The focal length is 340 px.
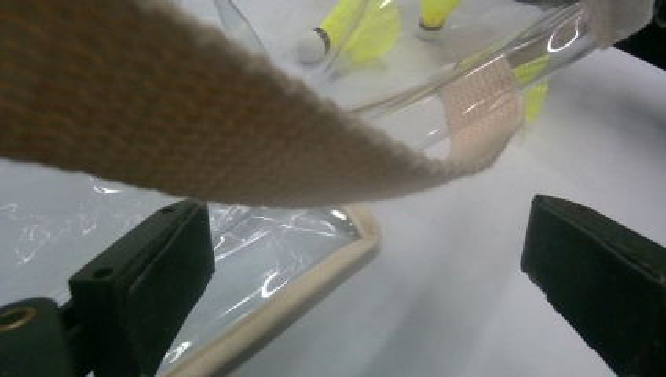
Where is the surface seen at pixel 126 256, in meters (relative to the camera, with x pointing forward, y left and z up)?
(0.060, 0.037, -0.012)

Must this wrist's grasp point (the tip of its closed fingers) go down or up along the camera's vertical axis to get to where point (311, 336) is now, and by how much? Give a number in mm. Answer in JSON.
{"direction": "down", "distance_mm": 54}

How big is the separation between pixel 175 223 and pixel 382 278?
0.117 m

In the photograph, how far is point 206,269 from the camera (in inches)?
3.34

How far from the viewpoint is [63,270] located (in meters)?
0.139

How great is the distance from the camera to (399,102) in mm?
147

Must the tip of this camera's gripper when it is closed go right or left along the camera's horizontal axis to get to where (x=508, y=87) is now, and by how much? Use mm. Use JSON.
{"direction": "right", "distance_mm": 47}

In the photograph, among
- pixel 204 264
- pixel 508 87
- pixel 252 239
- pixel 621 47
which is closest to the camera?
pixel 204 264

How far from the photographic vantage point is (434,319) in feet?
0.520

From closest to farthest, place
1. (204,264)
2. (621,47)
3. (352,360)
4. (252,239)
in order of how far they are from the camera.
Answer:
(204,264), (352,360), (252,239), (621,47)

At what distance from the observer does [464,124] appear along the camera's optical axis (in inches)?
4.57

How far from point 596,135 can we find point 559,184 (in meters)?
0.101

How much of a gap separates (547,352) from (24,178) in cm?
26.4

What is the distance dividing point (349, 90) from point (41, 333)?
0.252 metres

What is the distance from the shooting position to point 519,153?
26.2 centimetres

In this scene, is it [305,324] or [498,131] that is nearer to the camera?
[498,131]

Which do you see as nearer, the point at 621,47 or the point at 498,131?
the point at 498,131

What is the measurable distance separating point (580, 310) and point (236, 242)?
133 mm

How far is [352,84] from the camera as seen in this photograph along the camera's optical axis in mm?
281

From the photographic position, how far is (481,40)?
403 mm

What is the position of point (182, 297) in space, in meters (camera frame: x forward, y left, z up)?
(0.074, 0.033, -0.024)

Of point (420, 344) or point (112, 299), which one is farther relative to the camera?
point (420, 344)

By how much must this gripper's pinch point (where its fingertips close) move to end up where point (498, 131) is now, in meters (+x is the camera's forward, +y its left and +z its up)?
(-0.021, -0.036, 0.023)

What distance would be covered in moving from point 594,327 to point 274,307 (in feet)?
0.344

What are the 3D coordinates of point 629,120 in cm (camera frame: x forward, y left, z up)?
(33.7, -29.4, 6.9)

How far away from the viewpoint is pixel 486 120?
0.108 metres

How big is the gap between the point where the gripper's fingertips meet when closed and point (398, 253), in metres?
0.074
